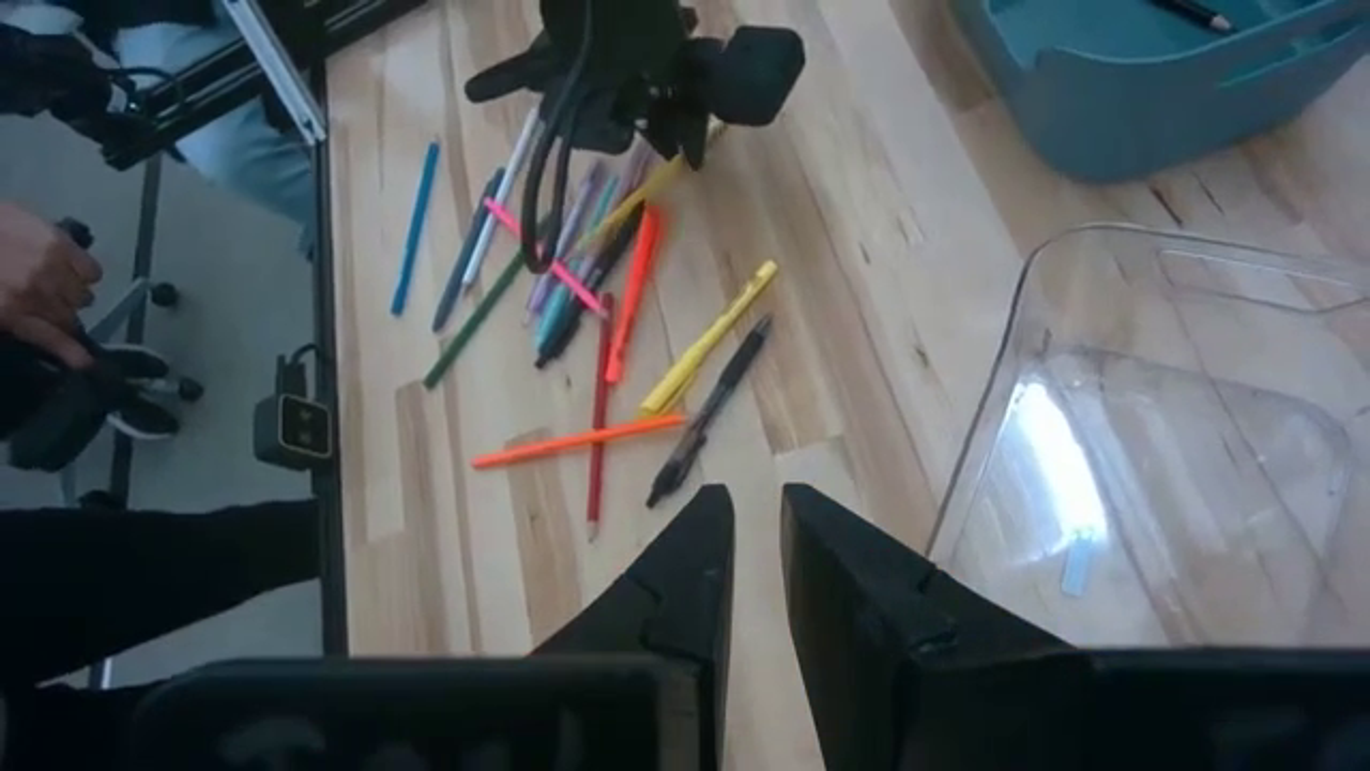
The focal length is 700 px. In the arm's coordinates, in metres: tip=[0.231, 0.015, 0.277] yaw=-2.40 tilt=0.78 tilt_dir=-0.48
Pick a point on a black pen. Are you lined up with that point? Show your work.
Black pen: at (677, 467)
Spot straight below the gripper: (885, 608)
Offset right in the picture ≈ -0.116 m
Offset up in the picture ≈ 0.085 m
Picture right, in the arm's axes = (cos(yaw), sin(yaw)) = (cos(-2.40), sin(-2.40)) = (-0.737, -0.675)
Picture up, in the arm's axes = (-sin(yaw), cos(yaw)) = (0.675, -0.737)
Move = offset right · picture right + offset up · picture up = -0.116 · (-0.737, -0.675) + 0.085 · (0.675, -0.737) = (0.143, 0.016) m
Goal = tip + move = (0.231, 0.015) + (0.143, 0.016) = (0.374, 0.031) m
Distance to move = √(0.143² + 0.016²) = 0.144 m
Lined up (within 0.02 m)? 0.144 ≥ 0.02, so no
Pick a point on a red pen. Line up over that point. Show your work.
Red pen: at (606, 298)
Spot straight below the gripper: (885, 608)
Offset right in the picture ≈ -0.168 m
Offset up in the picture ≈ 0.210 m
Picture right, in the arm's axes = (cos(yaw), sin(yaw)) = (cos(-2.40), sin(-2.40)) = (-0.737, -0.675)
Picture up, in the arm's axes = (-sin(yaw), cos(yaw)) = (0.675, -0.737)
Move = offset right · picture right + offset up · picture up = -0.168 · (-0.737, -0.675) + 0.210 · (0.675, -0.737) = (0.266, -0.041) m
Goal = tip + move = (0.231, 0.015) + (0.266, -0.041) = (0.497, -0.026) m
Distance to move = √(0.266² + (-0.041)²) = 0.269 m
Lined up before the move (within 0.02 m)? 0.269 ≥ 0.02, so no
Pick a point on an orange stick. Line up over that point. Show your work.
Orange stick: at (544, 448)
Spot straight below the gripper: (885, 608)
Offset right in the picture ≈ -0.208 m
Offset up in the picture ≈ 0.104 m
Picture right, in the arm's axes = (cos(yaw), sin(yaw)) = (cos(-2.40), sin(-2.40)) = (-0.737, -0.675)
Picture up, in the arm's axes = (-sin(yaw), cos(yaw)) = (0.675, -0.737)
Move = offset right · picture right + offset up · picture up = -0.208 · (-0.737, -0.675) + 0.104 · (0.675, -0.737) = (0.223, 0.064) m
Goal = tip + move = (0.231, 0.015) + (0.223, 0.064) = (0.454, 0.079) m
Distance to move = √(0.223² + 0.064²) = 0.232 m
Lined up before the move (within 0.02 m)? 0.232 ≥ 0.02, so no
